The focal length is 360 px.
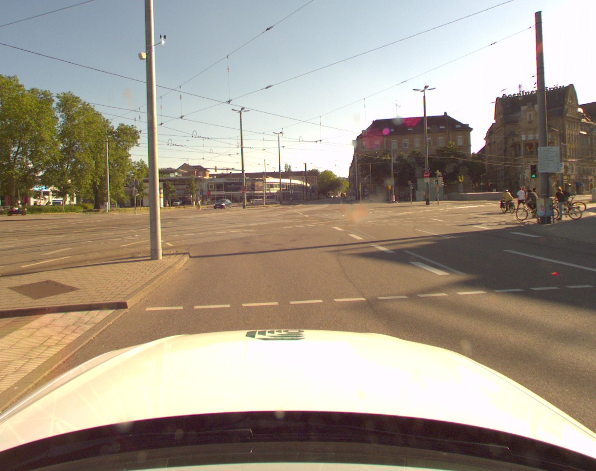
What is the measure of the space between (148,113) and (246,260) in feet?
13.8

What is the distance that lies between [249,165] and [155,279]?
43995 mm

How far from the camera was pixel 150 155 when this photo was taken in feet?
26.4

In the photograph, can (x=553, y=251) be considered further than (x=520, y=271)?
Yes

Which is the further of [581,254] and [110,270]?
[581,254]

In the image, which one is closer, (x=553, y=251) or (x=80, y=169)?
(x=553, y=251)

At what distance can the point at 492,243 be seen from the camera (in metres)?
12.3

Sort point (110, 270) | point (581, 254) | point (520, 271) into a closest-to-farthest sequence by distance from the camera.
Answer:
point (110, 270)
point (520, 271)
point (581, 254)

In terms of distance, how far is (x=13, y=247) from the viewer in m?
12.1

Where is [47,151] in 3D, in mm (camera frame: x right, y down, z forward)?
(-36444, -11900, 48016)

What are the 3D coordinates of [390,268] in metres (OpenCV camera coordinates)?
(1.99, 0.69, 8.20)

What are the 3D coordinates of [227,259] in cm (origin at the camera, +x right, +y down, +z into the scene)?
(-185, 59, 914)

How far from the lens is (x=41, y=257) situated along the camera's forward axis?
9701mm

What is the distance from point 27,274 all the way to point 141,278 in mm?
3300

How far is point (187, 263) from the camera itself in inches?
332

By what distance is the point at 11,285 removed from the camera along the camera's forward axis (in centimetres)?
590

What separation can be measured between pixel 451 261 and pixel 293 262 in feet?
12.5

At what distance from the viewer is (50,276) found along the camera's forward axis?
6.66 meters

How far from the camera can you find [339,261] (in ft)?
29.7

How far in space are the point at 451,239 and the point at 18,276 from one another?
41.8 feet

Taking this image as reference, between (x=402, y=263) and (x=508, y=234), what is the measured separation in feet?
26.7

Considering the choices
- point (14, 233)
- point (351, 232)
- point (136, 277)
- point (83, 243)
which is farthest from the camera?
point (14, 233)

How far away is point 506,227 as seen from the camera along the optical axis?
57.6 ft
